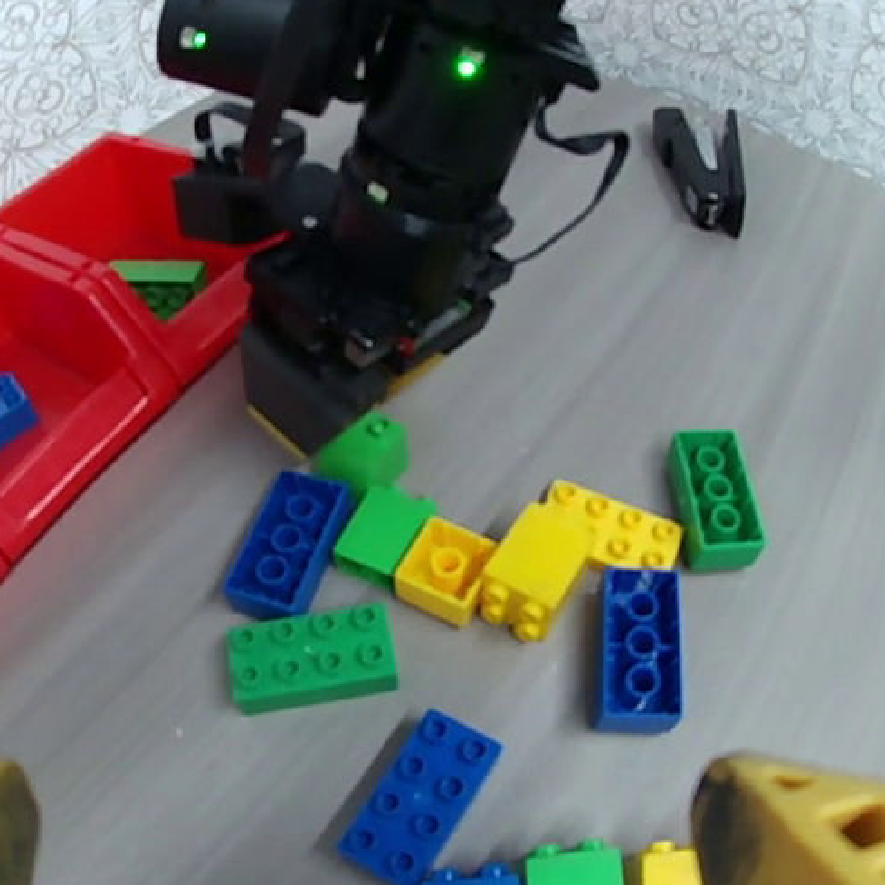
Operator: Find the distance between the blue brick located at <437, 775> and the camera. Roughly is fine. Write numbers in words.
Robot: Twenty-five centimetres
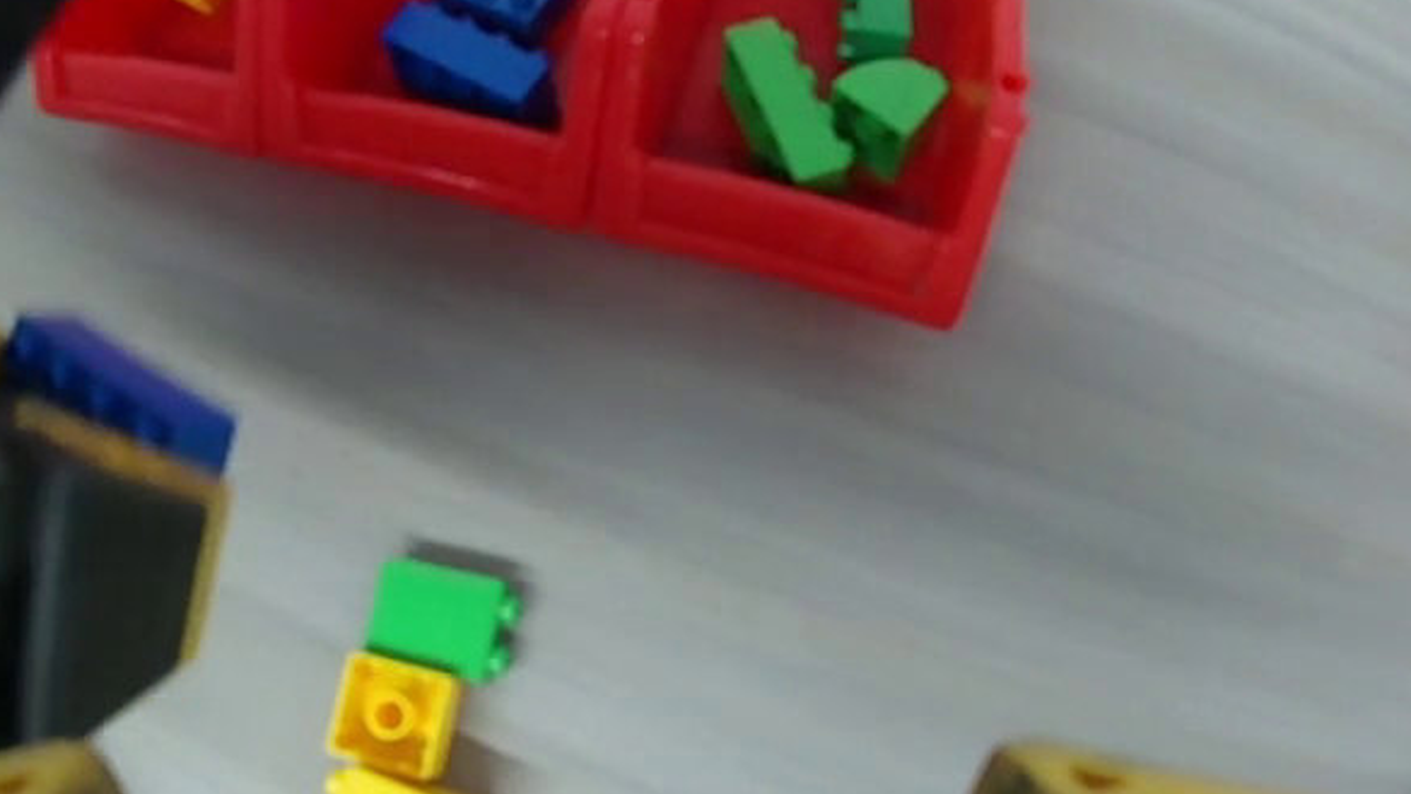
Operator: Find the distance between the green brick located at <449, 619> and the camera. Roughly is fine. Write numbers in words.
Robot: Twenty-nine centimetres
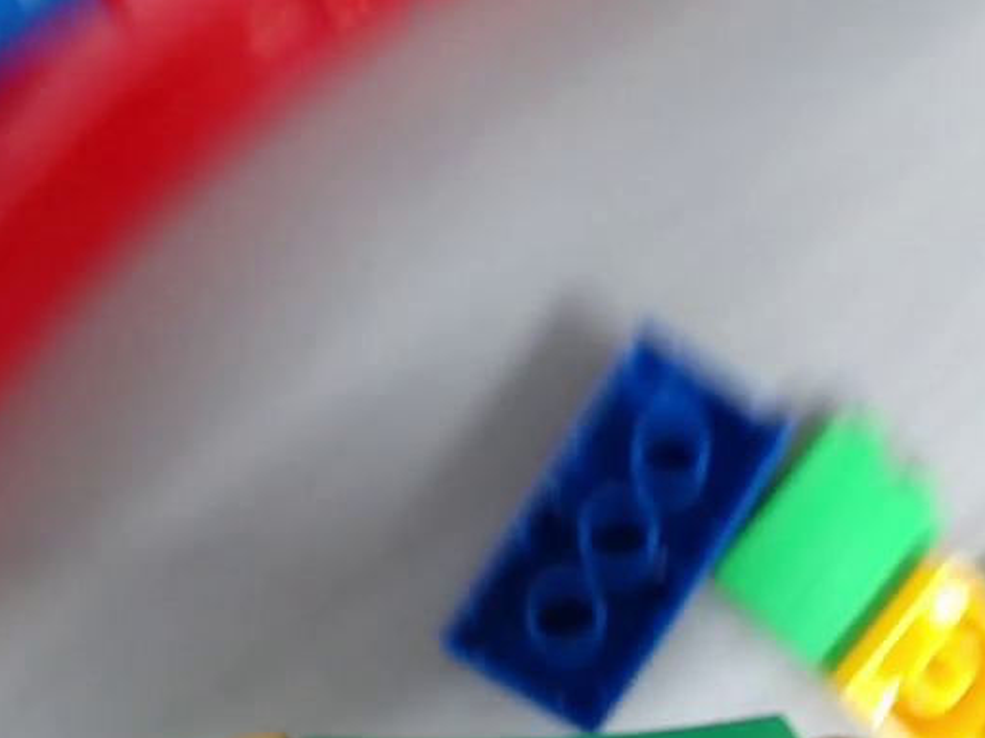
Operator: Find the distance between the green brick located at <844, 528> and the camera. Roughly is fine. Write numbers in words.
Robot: Fourteen centimetres
